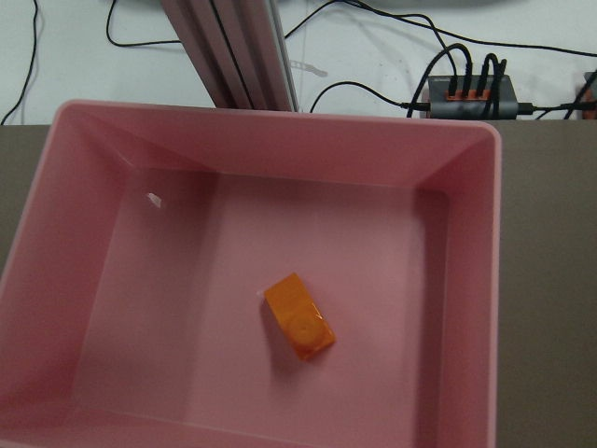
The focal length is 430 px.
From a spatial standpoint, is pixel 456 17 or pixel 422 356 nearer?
pixel 422 356

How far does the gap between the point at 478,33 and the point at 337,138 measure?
1.123 feet

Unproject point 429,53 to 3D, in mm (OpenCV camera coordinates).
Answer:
(161, -209, 533)

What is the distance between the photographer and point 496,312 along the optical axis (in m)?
0.26

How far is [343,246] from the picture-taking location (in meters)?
0.37

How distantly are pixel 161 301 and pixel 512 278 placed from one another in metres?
0.30

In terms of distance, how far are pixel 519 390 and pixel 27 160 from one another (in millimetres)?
483

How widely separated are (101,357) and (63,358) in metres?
0.03

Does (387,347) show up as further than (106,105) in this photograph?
Yes

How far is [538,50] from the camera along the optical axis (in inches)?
20.70

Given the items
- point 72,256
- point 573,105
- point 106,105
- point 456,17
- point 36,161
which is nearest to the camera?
point 106,105

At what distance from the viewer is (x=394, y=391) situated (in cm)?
34.1

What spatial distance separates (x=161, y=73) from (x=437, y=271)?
42.2 cm

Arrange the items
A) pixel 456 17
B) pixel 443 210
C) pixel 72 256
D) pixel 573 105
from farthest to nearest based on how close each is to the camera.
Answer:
pixel 456 17
pixel 573 105
pixel 443 210
pixel 72 256

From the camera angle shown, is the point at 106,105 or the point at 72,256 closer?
the point at 106,105

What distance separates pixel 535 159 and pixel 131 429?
1.327 feet

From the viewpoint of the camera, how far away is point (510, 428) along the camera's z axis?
0.33m

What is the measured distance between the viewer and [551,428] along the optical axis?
1.090ft

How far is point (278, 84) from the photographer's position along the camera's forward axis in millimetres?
332

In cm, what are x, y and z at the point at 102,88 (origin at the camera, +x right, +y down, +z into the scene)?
(-25.5, -17.4, 55.7)

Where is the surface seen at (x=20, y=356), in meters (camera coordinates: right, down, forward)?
(-0.200, 0.096, 0.308)

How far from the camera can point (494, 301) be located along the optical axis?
26.5cm

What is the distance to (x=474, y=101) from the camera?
0.48 m
